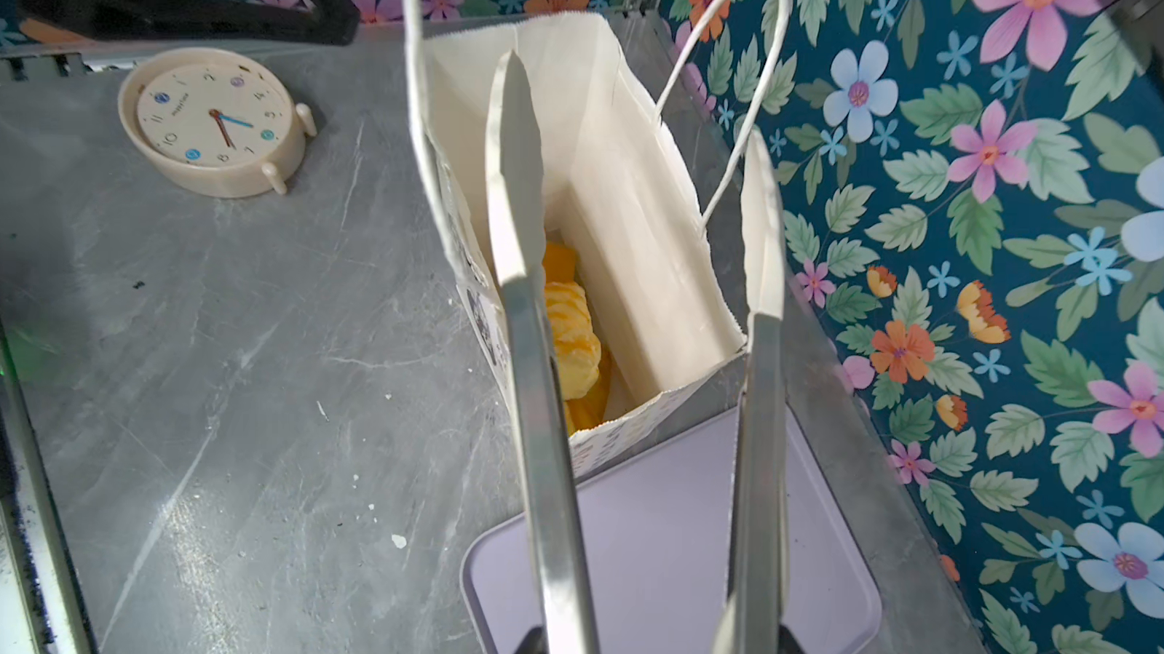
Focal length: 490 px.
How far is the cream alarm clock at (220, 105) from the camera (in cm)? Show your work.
Physical size ≈ 13.0 cm
Endpoints: (180, 186), (245, 57)
Apparent size = √((245 − 180)² + (186 − 57)²) = 144 px
Depth = focal length × physical size ÷ apparent size = 490 × 13.0 ÷ 144 = 44.2 cm
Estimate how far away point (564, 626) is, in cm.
7.4
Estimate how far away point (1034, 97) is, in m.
0.398
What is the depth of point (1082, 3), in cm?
35.6
